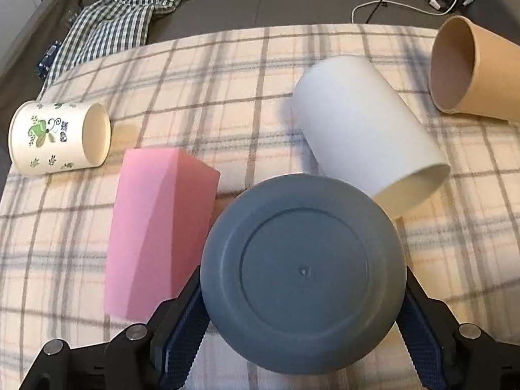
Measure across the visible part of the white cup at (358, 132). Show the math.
Actual size ≈ 11.5 cm
Opposite edges: (306, 70), (419, 204)
Size in the image = sqrt((419 - 306)^2 + (204 - 70)^2) = 175 px
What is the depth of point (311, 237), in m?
0.09
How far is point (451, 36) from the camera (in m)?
0.23
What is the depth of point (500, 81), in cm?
19.3
